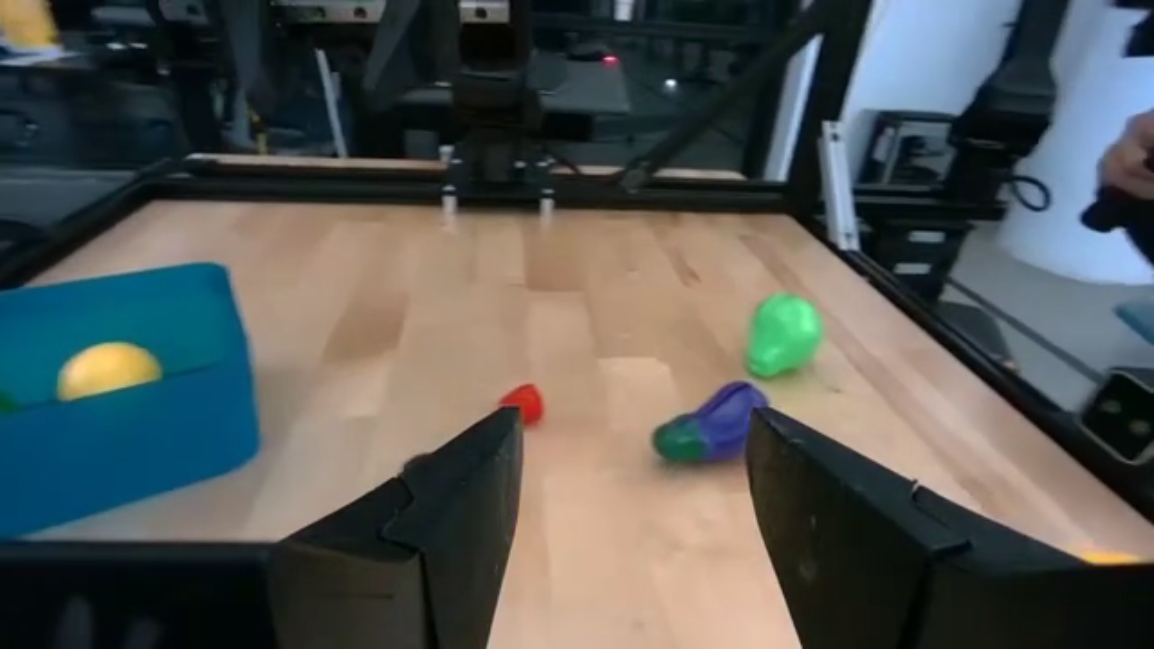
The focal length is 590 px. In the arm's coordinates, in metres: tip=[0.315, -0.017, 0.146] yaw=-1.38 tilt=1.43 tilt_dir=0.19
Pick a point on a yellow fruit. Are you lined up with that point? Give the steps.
Yellow fruit: pixel (114, 366)
Spot straight below the gripper: below the image
Offset right in the image ≈ -0.247 m
Offset up in the image ≈ 0.166 m
Image right, in the arm's axes = (cos(yaw), sin(yaw)) = (cos(-1.38), sin(-1.38)) = (0.190, -0.982)
Image up, in the arm's axes = (-sin(yaw), cos(yaw)) = (0.982, 0.190)
Move = offset right · image right + offset up · image up = -0.247 · (0.190, -0.982) + 0.166 · (0.982, 0.190) = (0.116, 0.274) m
New position = tip + move = (0.315, -0.017) + (0.116, 0.274) = (0.431, 0.257) m
Length of the move = √(0.116² + 0.274²) = 0.298 m
Lined up (within 0.02 m)? 0.298 ≥ 0.02, so no
